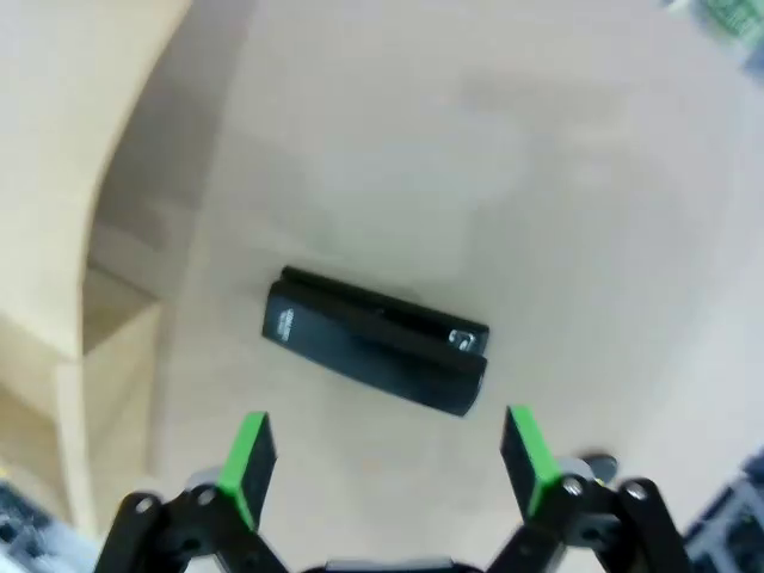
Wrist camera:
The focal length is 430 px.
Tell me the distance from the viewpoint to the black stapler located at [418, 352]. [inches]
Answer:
about 7.6 in
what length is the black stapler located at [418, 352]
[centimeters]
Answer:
about 10.7 cm
